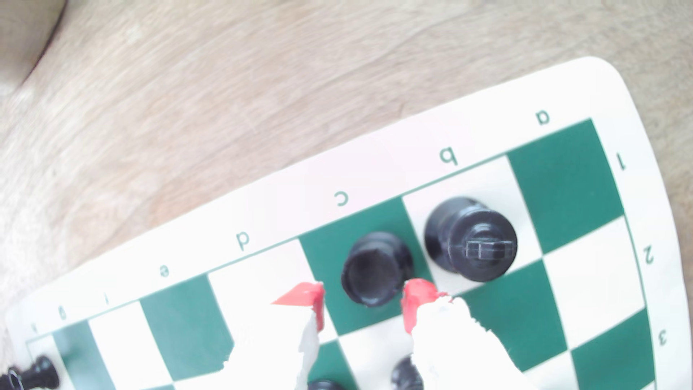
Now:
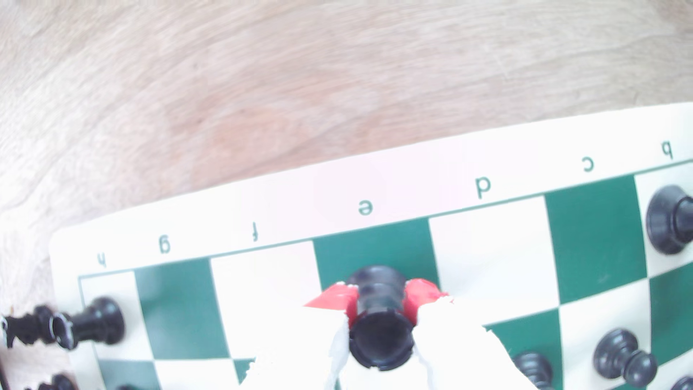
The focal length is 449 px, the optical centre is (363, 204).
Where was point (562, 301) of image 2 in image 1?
[340, 331]
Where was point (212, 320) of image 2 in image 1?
[101, 364]
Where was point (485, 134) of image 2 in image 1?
[238, 192]
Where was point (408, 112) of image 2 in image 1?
[180, 185]
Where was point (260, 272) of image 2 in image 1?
[116, 327]
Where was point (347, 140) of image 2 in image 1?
[144, 218]
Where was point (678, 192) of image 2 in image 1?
[456, 205]
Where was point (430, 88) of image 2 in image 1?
[193, 160]
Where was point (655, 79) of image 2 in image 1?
[430, 79]
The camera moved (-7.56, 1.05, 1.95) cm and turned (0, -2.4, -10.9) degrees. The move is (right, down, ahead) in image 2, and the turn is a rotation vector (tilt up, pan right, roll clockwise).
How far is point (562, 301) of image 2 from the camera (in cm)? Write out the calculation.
In image 1: (340, 331)
Lens distortion: too large to triangulate
Depth ≈ 13.1 cm
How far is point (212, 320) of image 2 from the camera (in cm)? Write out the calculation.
In image 1: (101, 364)
Lens distortion: too large to triangulate
Depth ≈ 14.8 cm
